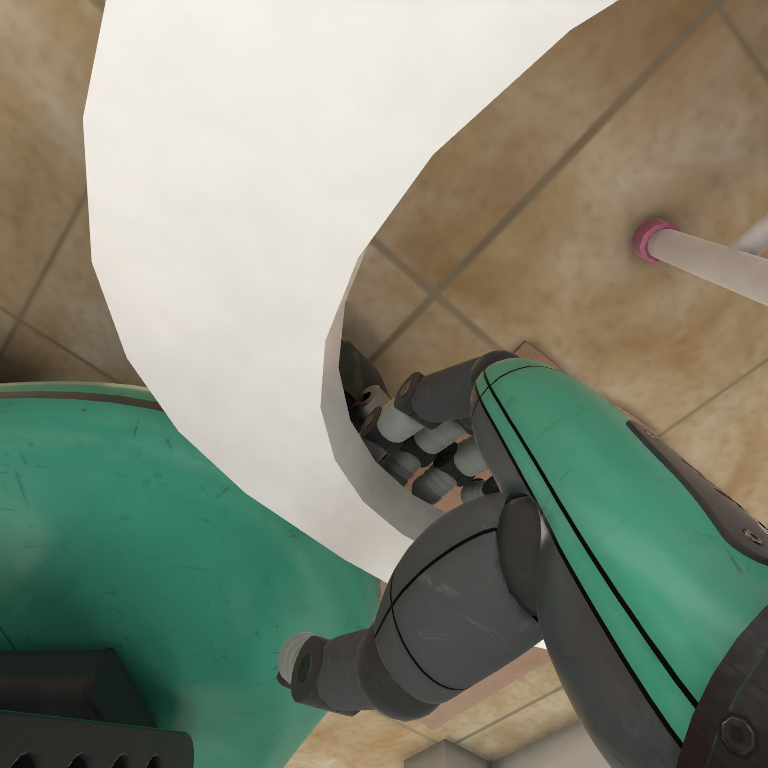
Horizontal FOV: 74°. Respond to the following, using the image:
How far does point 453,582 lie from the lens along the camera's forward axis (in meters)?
0.10

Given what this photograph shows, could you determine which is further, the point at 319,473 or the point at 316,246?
the point at 319,473

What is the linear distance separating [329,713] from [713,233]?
0.91 metres

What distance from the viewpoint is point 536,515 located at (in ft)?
0.31

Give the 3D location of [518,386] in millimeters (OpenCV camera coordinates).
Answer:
(32, 1, 120)

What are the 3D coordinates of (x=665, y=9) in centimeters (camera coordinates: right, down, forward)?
(21.3, -28.3, 38.7)

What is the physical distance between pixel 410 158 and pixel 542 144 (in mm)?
397

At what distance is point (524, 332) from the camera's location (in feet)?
1.71

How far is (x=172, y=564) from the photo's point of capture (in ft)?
1.07

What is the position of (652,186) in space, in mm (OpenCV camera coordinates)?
(236, -173, 449)

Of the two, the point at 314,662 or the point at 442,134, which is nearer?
the point at 442,134

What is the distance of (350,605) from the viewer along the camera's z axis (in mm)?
347

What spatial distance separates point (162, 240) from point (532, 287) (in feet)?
1.40

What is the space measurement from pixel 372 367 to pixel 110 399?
21.5cm

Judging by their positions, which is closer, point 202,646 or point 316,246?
point 316,246

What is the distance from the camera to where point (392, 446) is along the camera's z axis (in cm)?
20.0

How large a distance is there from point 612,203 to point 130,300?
44.1 centimetres

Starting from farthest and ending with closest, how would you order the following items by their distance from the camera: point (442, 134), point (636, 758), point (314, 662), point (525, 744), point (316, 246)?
point (525, 744), point (314, 662), point (316, 246), point (442, 134), point (636, 758)

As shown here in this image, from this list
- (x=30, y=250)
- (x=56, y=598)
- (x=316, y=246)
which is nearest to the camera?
(x=316, y=246)

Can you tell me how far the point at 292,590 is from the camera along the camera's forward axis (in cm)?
33.7

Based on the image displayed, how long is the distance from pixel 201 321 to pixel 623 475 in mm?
109

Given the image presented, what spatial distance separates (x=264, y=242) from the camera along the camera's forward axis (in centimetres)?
11.6

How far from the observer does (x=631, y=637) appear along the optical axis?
6.9 centimetres
